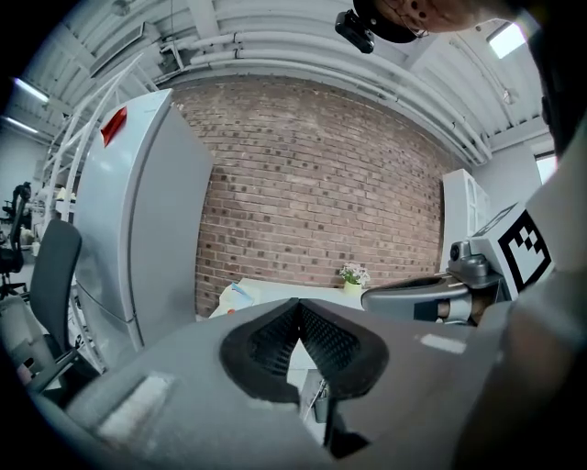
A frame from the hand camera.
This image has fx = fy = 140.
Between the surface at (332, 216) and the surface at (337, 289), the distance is 49.9 cm.
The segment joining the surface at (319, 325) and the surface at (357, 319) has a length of 2.3 cm.
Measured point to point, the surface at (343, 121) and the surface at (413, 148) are 77.8 cm apart.
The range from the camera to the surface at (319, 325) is 7.5 cm.
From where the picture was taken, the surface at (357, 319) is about 6.5 cm away.
